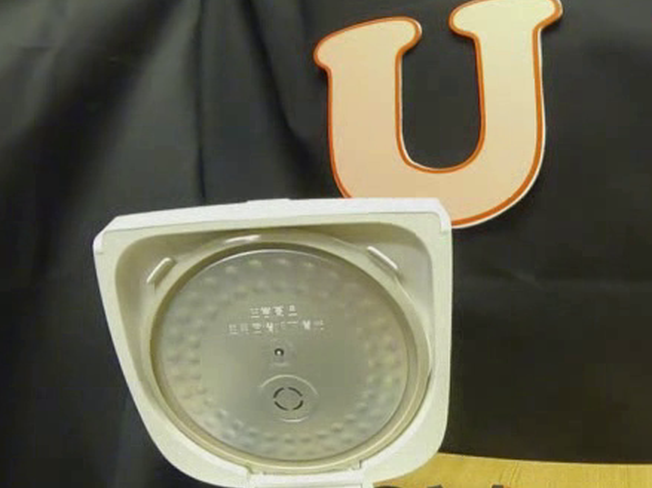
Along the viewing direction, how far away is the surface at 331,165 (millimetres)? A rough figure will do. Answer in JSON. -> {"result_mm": 662}
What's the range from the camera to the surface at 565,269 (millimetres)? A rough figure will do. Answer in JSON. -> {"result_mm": 469}
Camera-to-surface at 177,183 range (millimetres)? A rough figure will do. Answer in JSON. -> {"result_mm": 817}
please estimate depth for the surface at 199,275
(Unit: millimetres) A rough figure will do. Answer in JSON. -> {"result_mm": 327}
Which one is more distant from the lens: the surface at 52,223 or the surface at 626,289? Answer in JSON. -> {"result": "surface at 52,223"}
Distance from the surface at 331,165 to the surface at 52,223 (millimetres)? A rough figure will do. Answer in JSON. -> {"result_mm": 439}
